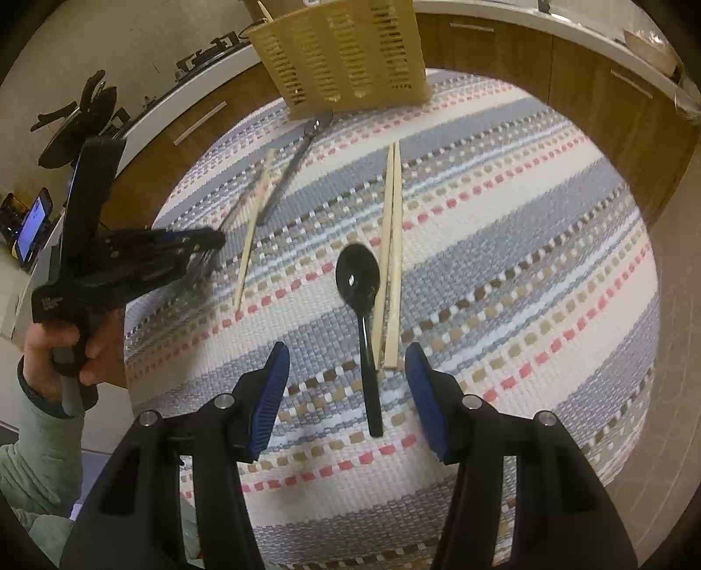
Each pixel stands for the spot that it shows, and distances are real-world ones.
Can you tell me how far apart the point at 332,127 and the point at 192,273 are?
229 millimetres

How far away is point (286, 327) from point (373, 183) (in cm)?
14.1

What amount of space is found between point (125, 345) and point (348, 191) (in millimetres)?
324

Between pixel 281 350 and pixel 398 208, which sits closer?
pixel 281 350

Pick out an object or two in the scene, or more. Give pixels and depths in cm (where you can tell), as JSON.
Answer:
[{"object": "basket", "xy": [345, 52]}, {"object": "black spoon", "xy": [361, 298], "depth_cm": 17.5}]

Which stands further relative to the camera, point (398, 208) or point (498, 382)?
point (398, 208)

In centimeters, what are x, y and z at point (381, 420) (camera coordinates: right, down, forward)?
(2.0, 8.1, 14.8)

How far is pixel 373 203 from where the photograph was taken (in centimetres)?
21.4

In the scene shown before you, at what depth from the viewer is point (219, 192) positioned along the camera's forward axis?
29.2 cm

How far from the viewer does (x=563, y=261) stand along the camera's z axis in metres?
0.15

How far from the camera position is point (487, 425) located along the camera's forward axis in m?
0.06

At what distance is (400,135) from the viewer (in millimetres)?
243

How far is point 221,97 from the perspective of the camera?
43.6 cm

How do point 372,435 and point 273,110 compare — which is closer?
point 372,435

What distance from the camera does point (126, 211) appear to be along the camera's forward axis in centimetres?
41.0

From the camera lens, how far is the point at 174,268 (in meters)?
0.16

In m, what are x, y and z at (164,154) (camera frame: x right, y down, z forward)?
(-0.384, -0.275, 0.418)

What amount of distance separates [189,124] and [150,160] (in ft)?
0.37
